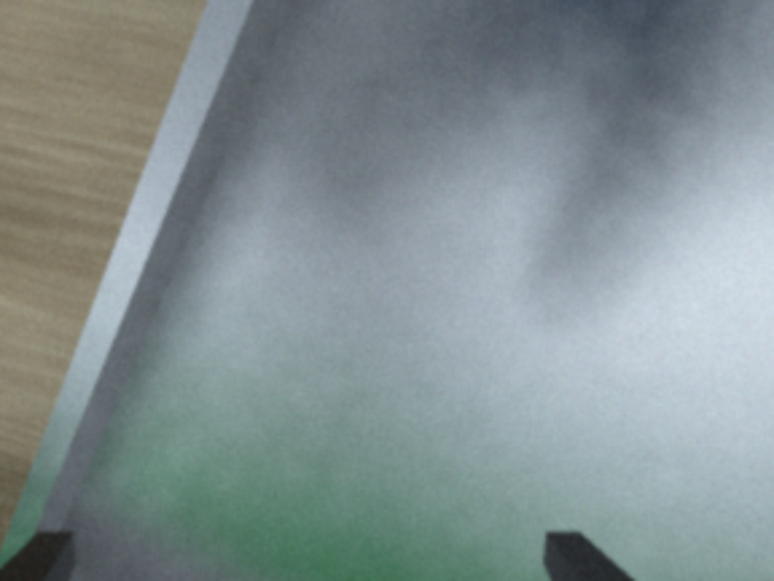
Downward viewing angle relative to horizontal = 60°
